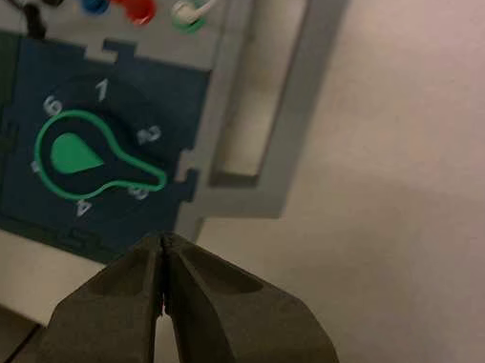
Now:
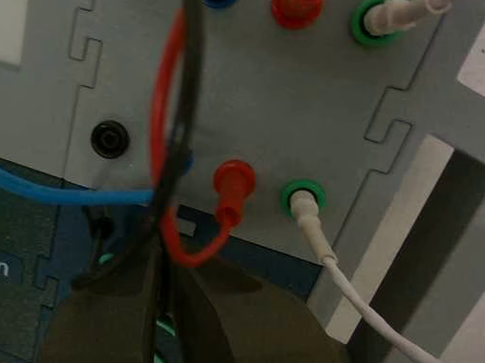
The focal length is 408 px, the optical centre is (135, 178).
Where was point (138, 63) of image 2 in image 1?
out of view
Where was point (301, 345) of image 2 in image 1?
on the gripper
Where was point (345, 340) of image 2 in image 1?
[253, 169]
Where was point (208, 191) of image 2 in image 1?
[123, 24]
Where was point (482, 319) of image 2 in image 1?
[389, 182]
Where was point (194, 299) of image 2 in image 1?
on the gripper
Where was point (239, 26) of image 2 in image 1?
out of view
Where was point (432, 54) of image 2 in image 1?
out of view
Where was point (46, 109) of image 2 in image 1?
out of view
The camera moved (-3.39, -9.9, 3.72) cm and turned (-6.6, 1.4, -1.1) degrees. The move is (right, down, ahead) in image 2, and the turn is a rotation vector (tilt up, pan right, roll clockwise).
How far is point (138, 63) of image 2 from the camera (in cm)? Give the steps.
Same point in image 1: out of view, so can't triangulate
Estimated depth: about 13.5 cm
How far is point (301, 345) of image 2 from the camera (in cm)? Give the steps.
Same point in image 1: it moves with the camera, so can't triangulate
Estimated depth: about 7.0 cm
